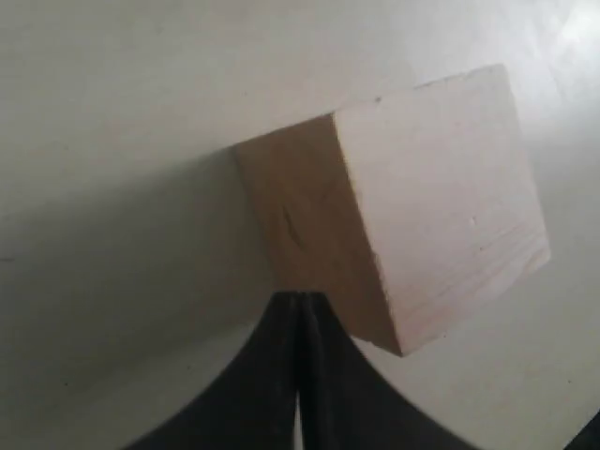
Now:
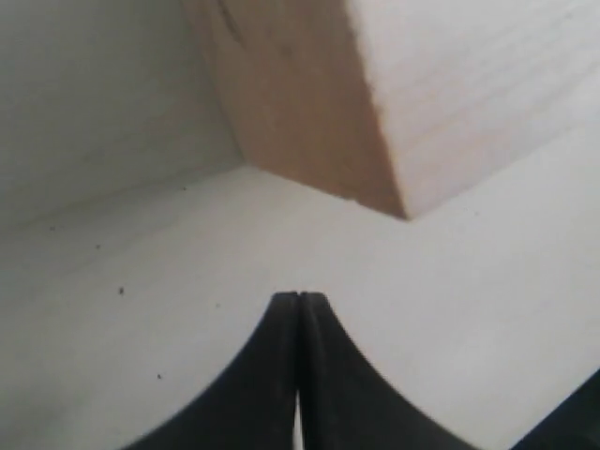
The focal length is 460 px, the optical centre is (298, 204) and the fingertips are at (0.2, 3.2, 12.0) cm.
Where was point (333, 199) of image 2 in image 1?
[358, 340]
